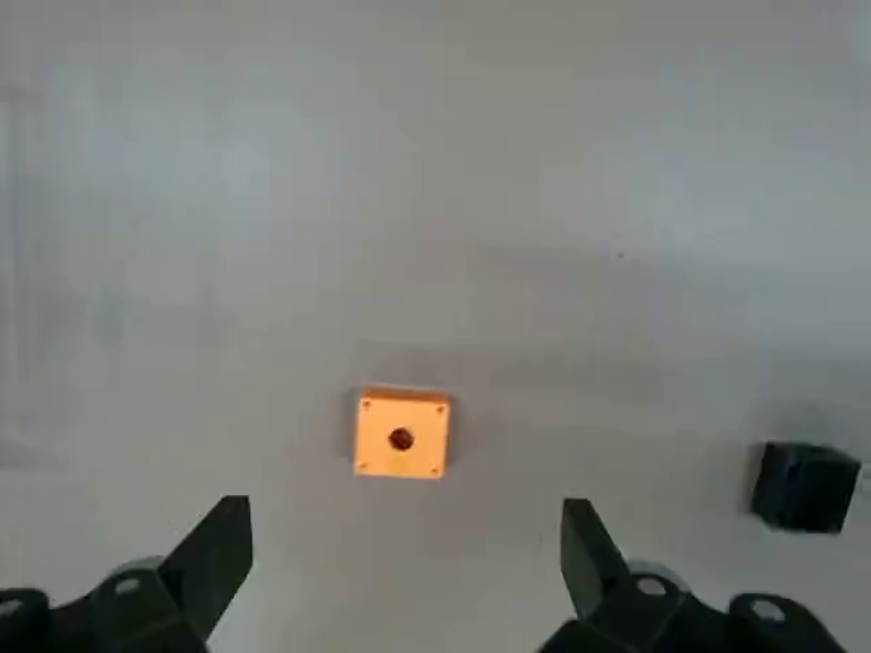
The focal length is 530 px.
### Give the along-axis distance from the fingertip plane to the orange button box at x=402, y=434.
11.7 inches

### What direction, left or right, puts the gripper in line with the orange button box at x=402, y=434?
left

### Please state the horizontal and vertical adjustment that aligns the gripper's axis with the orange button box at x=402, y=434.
left 1.1 inches; down 3.0 inches

